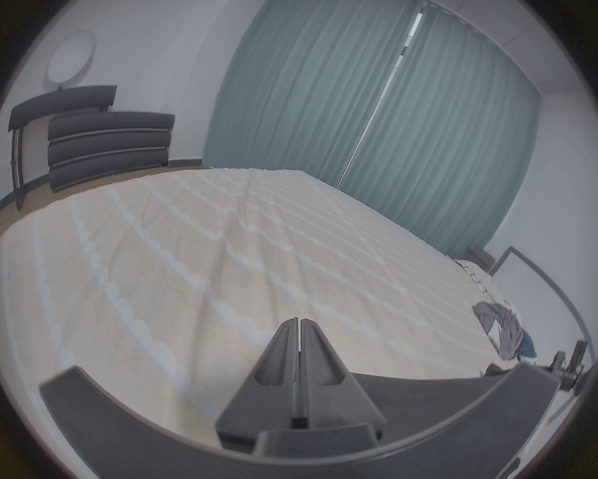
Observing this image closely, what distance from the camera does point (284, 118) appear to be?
1.277m

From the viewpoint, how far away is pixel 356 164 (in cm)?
125.5

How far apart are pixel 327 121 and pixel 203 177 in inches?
50.59

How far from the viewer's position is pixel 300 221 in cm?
38.9

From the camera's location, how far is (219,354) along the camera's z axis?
0.110 meters

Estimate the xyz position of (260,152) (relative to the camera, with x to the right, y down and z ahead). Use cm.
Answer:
(-37.1, -87.1, 147.3)

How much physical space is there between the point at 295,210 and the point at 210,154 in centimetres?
190.3

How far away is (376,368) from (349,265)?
0.190 meters

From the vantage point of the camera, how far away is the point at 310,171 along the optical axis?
138.8cm

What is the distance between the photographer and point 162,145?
45.14 inches

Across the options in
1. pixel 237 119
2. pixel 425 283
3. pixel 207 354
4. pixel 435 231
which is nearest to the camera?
pixel 207 354

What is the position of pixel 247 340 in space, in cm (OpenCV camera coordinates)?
(-4.7, 9.3, 13.1)

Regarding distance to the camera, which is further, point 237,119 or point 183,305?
point 237,119

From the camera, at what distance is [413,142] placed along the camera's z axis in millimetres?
1040

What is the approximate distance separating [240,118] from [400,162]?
63.55 inches

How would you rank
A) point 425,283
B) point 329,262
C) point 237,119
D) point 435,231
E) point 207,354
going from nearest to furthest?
point 207,354, point 329,262, point 425,283, point 435,231, point 237,119

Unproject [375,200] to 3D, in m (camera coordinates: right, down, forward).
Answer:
(0.681, -0.348, 1.308)

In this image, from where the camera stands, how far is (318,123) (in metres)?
1.220

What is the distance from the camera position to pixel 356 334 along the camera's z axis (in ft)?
0.589

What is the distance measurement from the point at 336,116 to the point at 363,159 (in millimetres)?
440

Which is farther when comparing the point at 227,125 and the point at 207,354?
the point at 227,125

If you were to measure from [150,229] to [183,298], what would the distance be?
0.421ft
